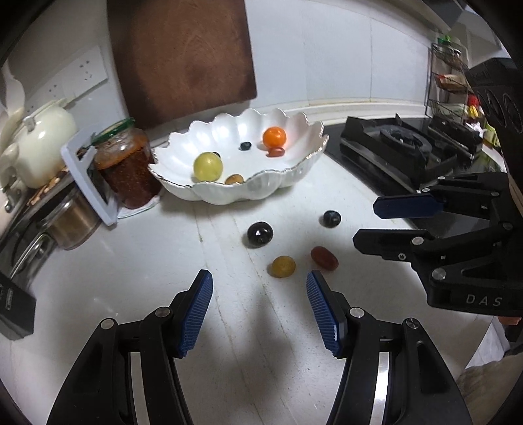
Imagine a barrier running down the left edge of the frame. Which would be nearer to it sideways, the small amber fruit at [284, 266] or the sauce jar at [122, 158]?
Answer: the sauce jar
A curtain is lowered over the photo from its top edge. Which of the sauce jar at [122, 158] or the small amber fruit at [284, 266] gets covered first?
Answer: the sauce jar
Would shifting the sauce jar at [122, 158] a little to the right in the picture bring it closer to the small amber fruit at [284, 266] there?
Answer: yes
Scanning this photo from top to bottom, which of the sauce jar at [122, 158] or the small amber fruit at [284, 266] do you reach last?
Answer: the small amber fruit
